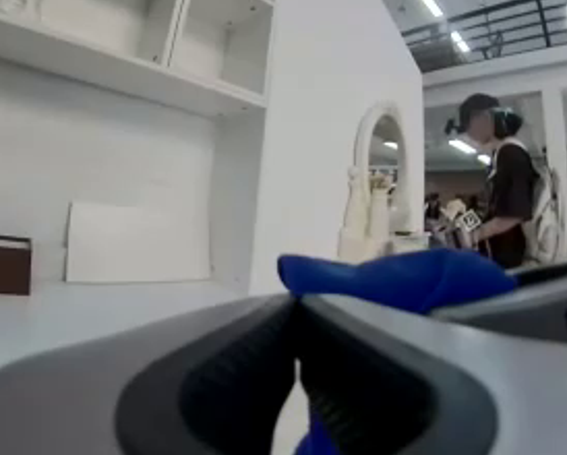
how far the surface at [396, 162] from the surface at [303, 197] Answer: The surface at [396, 162] and the surface at [303, 197] sit about 0.93 m from each other.
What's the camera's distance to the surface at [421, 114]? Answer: The camera depth at the surface at [421, 114] is 2.10 m.
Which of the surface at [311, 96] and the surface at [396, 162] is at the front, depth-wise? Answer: Between the surface at [311, 96] and the surface at [396, 162], the lens is nearest to the surface at [311, 96].
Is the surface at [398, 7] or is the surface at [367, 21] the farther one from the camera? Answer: In this photo, of the surface at [398, 7] and the surface at [367, 21], the more distant one is the surface at [398, 7].
